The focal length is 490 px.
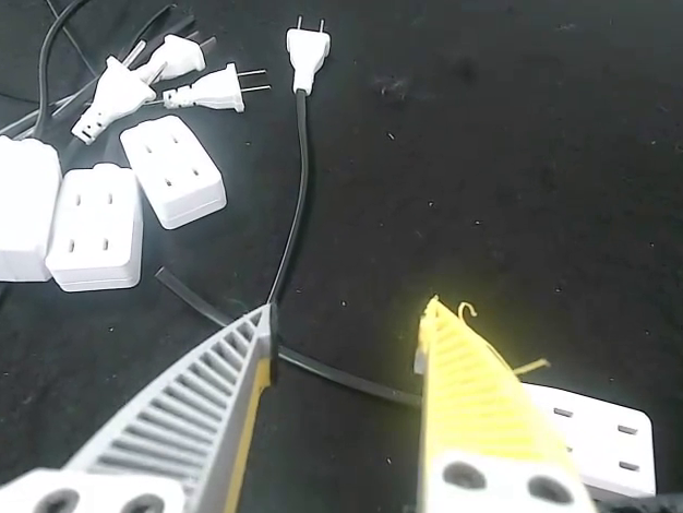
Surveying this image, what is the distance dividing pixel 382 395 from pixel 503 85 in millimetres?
197

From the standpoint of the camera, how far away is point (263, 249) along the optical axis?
0.709ft

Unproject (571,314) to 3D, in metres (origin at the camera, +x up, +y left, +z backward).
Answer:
(-0.025, -0.097, -0.214)

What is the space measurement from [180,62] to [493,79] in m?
0.176

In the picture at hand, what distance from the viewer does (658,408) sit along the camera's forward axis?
196 mm

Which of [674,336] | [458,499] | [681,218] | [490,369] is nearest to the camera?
[458,499]

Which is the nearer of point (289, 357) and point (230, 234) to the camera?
point (289, 357)

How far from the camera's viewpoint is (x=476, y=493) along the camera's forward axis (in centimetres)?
7.2

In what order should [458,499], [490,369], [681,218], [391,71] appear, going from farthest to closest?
[391,71] → [681,218] → [490,369] → [458,499]

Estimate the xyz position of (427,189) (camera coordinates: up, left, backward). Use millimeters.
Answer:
(33, -42, -242)

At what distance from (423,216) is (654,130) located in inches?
5.95

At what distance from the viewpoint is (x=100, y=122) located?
0.768 ft

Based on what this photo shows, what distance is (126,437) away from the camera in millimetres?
83

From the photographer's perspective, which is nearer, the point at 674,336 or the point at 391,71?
the point at 674,336

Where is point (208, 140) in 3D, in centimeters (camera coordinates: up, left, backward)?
(5.8, 6.6, -24.6)

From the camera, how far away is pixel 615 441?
6.66 inches

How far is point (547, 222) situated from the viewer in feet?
0.783

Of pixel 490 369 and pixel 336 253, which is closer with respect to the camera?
pixel 490 369

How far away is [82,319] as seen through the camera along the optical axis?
7.57 inches

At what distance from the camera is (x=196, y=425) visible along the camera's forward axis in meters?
0.089

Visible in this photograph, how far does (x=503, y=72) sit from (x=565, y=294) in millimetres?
145

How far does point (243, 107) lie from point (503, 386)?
0.692 ft

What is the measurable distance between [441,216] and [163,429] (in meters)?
0.174
